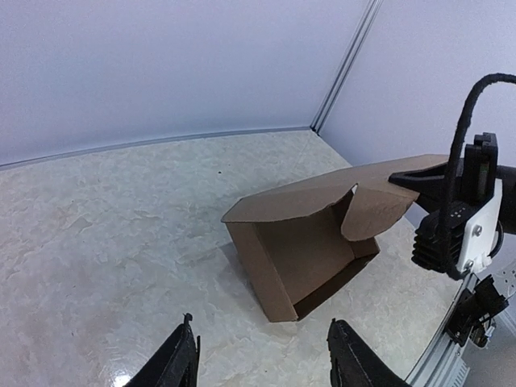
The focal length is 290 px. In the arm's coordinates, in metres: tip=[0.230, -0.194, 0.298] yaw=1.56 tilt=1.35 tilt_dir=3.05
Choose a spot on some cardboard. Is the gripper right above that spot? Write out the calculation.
Cardboard: pixel (303, 234)
Going straight down, the gripper lands: below the image
Gap right in the image ~ 0.165 m
Gap up in the image ~ 0.301 m
Image right, in the arm's axes = (cos(yaw), sin(yaw)) = (cos(1.56), sin(1.56)) = (0.011, 1.000)
Image up, in the arm's axes = (-sin(yaw), cos(yaw)) = (-1.000, 0.011)
Move = gap right * image right + gap up * image up = 0.165 * (0.011, 1.000) + 0.301 * (-1.000, 0.011) = (-0.299, 0.168) m
Goal = tip + move = (0.230, -0.194) + (-0.299, 0.168) = (-0.069, -0.026) m
Length of the move = sqrt((-0.299)**2 + 0.168**2) = 0.343 m
Lined up (within 0.02 m)? 0.343 >= 0.02, so no
